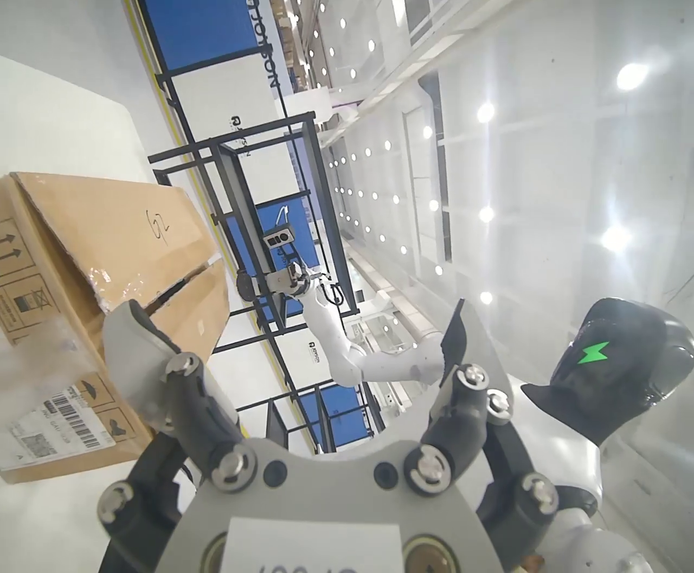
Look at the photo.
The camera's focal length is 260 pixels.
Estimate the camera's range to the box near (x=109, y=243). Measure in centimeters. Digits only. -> 21
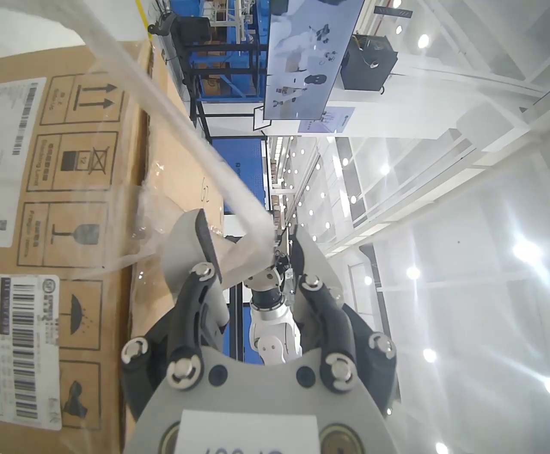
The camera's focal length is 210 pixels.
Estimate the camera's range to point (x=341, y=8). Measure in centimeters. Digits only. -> 168
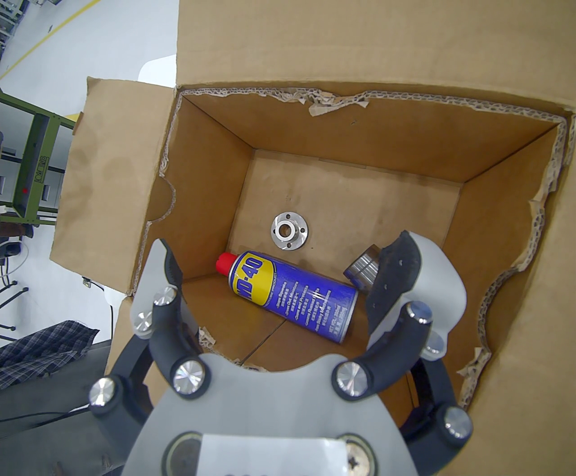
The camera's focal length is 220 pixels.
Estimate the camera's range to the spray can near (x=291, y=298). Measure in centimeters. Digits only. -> 25
